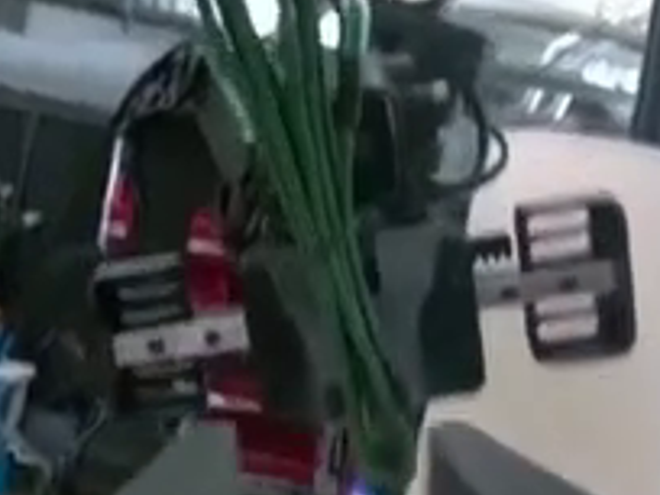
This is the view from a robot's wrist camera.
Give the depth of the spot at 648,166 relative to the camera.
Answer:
61.5 centimetres
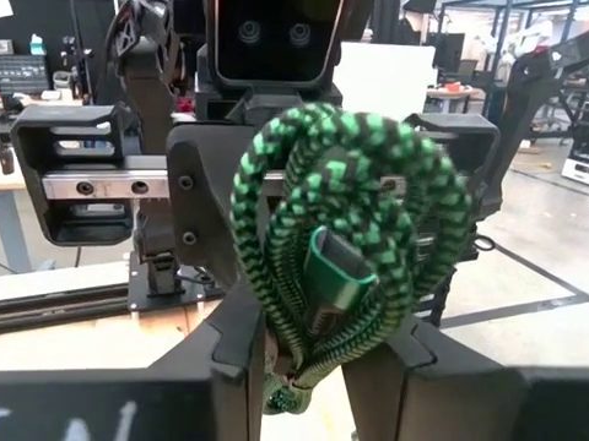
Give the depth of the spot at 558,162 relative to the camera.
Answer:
525.8 centimetres
